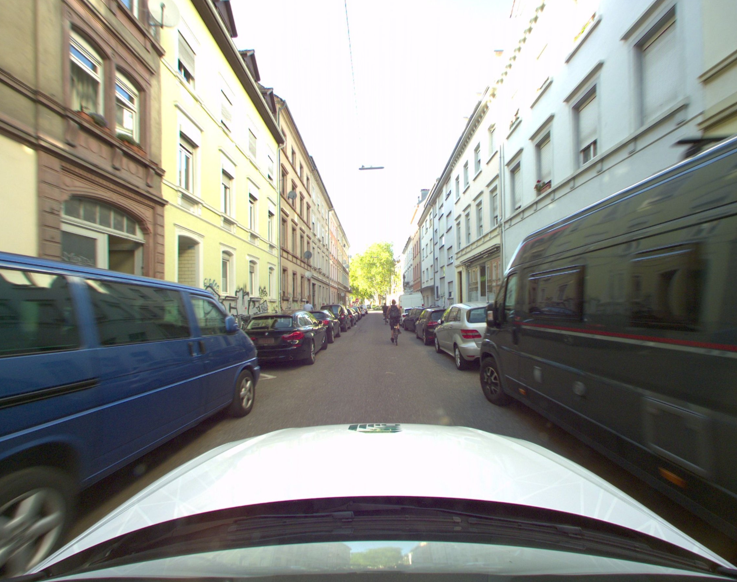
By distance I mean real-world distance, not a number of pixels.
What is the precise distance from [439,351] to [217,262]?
8.93m

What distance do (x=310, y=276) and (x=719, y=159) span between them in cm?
2640

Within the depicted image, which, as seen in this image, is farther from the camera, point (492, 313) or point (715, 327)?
point (492, 313)

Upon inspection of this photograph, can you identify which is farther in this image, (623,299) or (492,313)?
(492,313)

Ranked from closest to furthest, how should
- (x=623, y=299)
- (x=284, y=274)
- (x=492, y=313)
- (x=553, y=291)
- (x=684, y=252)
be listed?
(x=684, y=252)
(x=623, y=299)
(x=553, y=291)
(x=492, y=313)
(x=284, y=274)

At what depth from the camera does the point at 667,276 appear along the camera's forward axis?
1896 millimetres

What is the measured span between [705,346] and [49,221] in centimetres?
886

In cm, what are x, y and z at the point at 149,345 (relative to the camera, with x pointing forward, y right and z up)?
(277, -192, -48)

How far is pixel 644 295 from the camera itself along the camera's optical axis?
6.73 feet

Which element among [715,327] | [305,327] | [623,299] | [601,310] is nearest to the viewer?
[715,327]

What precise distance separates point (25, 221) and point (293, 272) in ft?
58.7

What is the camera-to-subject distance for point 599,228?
2.50 m

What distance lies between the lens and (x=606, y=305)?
2367 millimetres

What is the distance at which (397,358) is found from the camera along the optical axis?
29.7ft

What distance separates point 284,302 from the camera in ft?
68.9

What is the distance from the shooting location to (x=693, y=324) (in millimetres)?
1698

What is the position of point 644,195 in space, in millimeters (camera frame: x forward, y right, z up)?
(2112, 1825, 620)

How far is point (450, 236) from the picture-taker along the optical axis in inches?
976

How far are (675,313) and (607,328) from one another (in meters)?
0.60

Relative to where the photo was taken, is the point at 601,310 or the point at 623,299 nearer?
the point at 623,299

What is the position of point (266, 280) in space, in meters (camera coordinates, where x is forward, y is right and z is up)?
(17.72, -5.66, 0.55)

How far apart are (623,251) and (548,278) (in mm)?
1094

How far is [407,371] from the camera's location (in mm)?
7186
